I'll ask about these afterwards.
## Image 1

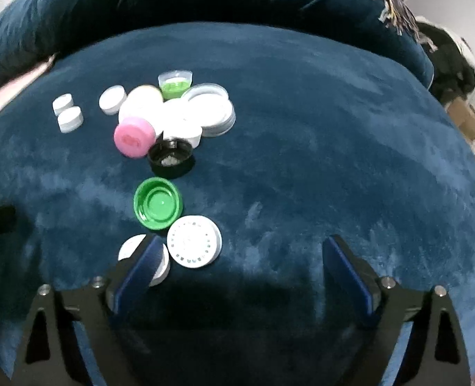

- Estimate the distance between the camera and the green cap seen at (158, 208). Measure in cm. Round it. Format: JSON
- {"value_cm": 13}
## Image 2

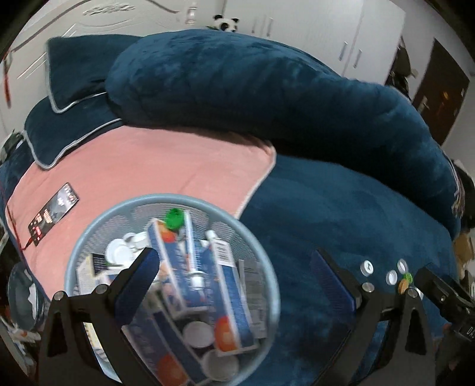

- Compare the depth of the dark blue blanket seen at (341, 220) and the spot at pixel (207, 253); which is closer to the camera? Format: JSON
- {"value": "spot at pixel (207, 253)"}
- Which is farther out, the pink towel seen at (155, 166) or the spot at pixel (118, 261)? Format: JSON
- {"value": "pink towel seen at (155, 166)"}
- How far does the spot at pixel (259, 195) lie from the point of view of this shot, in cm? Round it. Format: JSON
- {"value_cm": 37}
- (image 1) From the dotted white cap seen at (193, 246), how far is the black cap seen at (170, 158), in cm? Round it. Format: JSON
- {"value_cm": 6}
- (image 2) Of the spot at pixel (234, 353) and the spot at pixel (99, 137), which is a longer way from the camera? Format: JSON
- {"value": "spot at pixel (99, 137)"}
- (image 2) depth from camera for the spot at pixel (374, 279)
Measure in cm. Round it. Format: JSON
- {"value_cm": 27}
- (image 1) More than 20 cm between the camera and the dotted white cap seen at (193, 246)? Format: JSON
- {"value": false}
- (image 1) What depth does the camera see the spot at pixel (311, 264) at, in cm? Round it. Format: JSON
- {"value_cm": 12}
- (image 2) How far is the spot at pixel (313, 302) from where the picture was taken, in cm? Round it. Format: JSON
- {"value_cm": 24}
